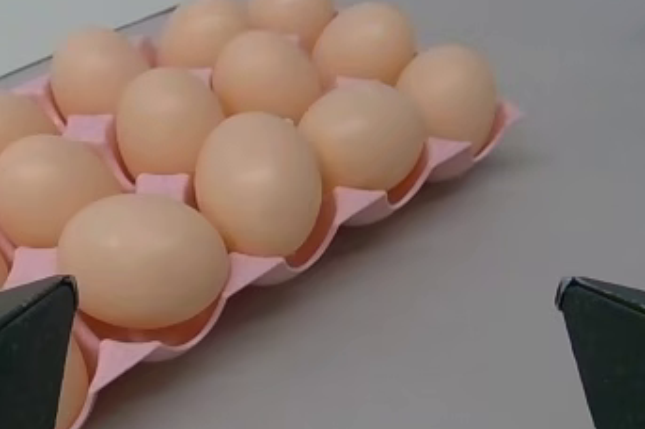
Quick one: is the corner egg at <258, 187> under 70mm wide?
yes
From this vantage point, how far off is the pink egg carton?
197mm
